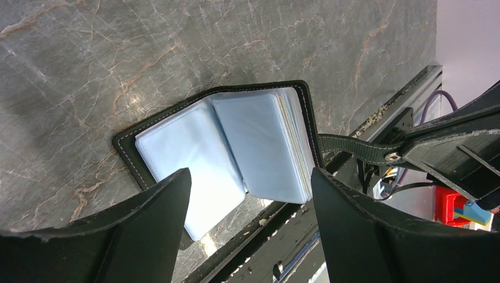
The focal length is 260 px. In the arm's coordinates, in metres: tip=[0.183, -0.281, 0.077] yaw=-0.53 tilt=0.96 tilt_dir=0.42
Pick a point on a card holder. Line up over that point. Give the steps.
Card holder: pixel (124, 140)
Spot straight below the gripper: (201, 158)
Error right in the image ~ -0.052 m
Error up in the image ~ 0.018 m
Image right, in the arm's axes = (cos(yaw), sin(yaw)) = (cos(-0.53), sin(-0.53)) = (0.863, -0.506)
Image up, in the arm's axes = (-sin(yaw), cos(yaw)) = (0.506, 0.863)
Move = error right * image right + error up * image up = -0.052 * (0.863, -0.506) + 0.018 * (0.506, 0.863) = (-0.036, 0.042) m
Target = tip + move = (0.183, -0.281) + (-0.036, 0.042) = (0.147, -0.239) m
Length of the move = sqrt((-0.036)**2 + 0.042**2) = 0.055 m
Lined up before the move (within 0.02 m)? 0.055 >= 0.02, so no
